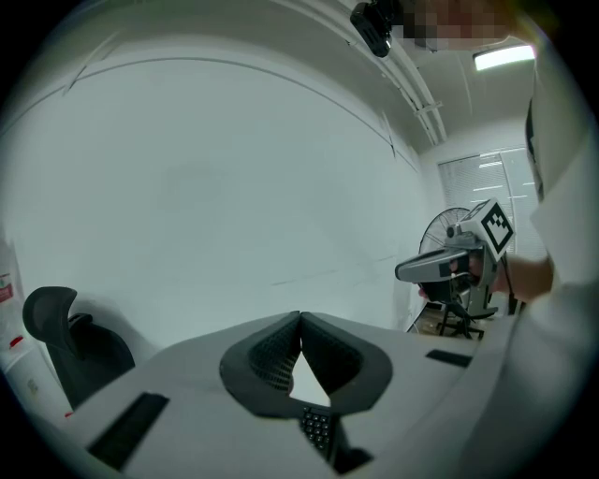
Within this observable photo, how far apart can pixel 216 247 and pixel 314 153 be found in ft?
1.865

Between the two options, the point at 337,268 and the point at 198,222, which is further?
the point at 337,268

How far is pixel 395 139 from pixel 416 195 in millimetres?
690

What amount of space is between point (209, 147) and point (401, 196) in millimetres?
1442

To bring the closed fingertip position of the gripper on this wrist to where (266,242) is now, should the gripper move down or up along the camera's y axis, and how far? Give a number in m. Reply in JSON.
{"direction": "up", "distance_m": 0.043}

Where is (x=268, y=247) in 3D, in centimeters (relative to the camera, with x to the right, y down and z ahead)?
(-10.8, 2.7, 47.8)

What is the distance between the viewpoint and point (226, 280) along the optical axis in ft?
1.322

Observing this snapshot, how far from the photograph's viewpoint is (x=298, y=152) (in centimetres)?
55.2

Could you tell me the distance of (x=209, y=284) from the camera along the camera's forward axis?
374mm

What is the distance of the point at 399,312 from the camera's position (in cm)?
103.3

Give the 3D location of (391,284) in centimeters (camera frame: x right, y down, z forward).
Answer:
(70.3, 34.6, 94.1)

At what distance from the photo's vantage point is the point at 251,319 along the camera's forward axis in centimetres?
43.3

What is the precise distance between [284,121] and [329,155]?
275mm

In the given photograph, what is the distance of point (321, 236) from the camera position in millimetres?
601

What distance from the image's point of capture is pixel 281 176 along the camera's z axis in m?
0.509

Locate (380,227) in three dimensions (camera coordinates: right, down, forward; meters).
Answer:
(0.537, -0.080, 0.862)

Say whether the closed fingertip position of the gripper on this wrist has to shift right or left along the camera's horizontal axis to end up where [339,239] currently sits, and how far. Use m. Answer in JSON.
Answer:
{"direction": "right", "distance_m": 0.181}

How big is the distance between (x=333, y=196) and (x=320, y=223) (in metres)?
0.158

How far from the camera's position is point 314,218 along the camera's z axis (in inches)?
23.08

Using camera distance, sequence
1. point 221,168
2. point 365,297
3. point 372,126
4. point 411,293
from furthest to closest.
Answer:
point 411,293 → point 372,126 → point 365,297 → point 221,168

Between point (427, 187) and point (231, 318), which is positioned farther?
point (427, 187)

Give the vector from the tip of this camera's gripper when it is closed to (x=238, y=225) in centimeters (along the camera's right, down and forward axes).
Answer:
(-20.3, -9.7, 31.7)

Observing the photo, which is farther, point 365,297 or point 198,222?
point 365,297

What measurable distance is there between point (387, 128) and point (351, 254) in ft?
4.822

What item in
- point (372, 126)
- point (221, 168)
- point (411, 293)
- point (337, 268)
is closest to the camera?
point (221, 168)

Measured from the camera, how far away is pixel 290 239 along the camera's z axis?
52.5cm

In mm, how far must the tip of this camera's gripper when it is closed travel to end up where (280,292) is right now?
416
